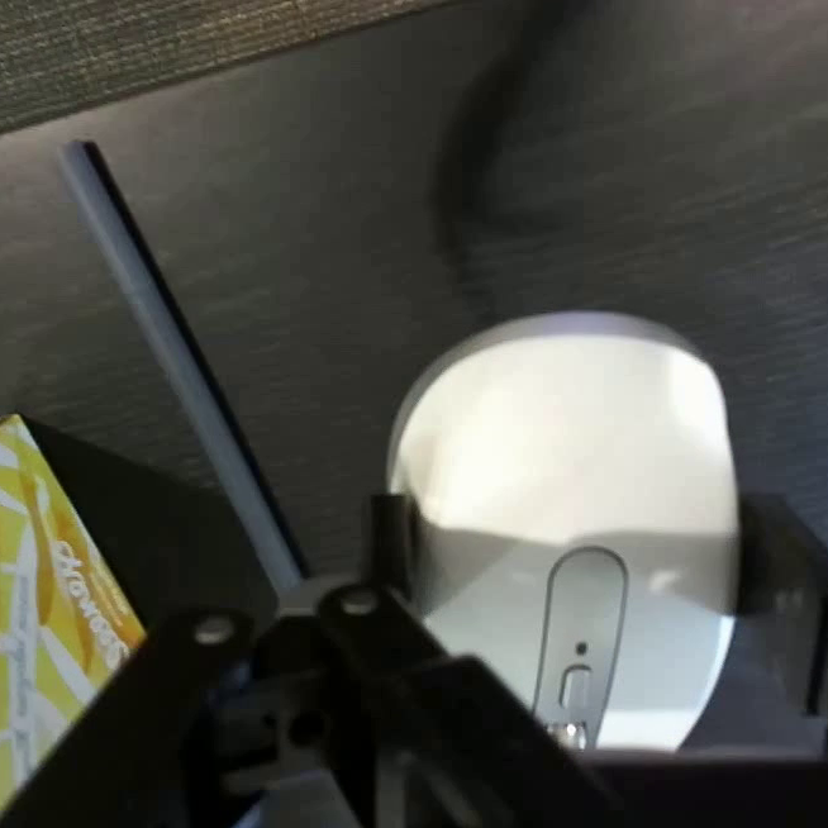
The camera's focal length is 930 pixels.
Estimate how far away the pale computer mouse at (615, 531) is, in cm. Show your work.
Physical size: about 5.2 cm
Edge pixels: (419, 531), (737, 531)
Size in pixels = 737 - 419 = 318 px
Distance from the camera = focal length * physical size / size in pixels = 930 * 5.2 / 318 = 15.2 cm
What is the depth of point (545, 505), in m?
0.147
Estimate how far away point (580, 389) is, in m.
0.145
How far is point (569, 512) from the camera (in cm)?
14.7
